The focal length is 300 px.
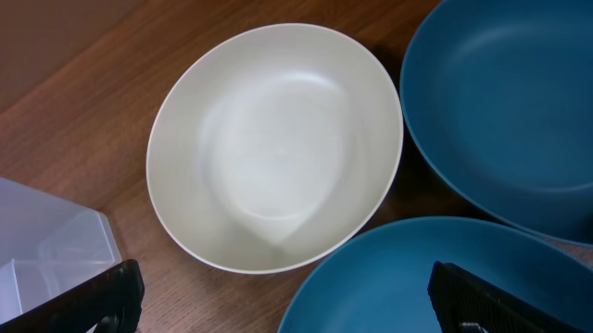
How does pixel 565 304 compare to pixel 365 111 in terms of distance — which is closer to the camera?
pixel 565 304

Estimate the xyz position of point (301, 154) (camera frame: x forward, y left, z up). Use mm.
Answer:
(264, -7, 10)

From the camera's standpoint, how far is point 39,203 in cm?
22.5

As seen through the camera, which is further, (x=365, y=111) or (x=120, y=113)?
(x=120, y=113)

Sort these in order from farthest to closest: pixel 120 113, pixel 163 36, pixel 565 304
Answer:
pixel 163 36
pixel 120 113
pixel 565 304

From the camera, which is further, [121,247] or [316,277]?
[121,247]

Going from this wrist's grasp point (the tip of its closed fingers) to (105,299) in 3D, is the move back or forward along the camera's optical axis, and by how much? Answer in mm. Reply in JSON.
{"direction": "back", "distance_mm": 20}

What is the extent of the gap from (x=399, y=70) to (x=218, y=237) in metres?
0.213

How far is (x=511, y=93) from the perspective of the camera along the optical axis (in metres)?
0.235

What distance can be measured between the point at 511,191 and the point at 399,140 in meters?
0.094

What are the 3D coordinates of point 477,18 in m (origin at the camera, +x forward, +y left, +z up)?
(0.241, -0.149, 0.119)

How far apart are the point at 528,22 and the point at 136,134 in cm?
38.1

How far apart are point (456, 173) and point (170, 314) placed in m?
0.250

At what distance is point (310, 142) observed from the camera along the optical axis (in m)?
0.266

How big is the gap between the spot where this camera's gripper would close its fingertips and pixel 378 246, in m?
0.111

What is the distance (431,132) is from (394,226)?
0.087m

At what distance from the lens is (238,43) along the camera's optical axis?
0.895 ft

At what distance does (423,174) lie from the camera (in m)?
0.233

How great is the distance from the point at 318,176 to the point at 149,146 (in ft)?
0.470

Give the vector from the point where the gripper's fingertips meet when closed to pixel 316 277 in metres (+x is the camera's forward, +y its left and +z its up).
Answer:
(0.090, -0.014, -0.035)

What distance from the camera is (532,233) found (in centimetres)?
16.6

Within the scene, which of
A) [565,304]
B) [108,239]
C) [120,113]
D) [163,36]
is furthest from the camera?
[163,36]

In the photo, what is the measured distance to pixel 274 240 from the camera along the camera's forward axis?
0.790ft

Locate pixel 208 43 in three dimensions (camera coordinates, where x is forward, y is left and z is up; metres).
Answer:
(0.344, 0.098, 0.140)

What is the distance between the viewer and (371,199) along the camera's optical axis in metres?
0.204

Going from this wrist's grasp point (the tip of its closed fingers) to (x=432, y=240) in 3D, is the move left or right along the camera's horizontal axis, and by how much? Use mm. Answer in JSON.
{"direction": "right", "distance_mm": 88}

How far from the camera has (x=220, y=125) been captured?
0.949ft
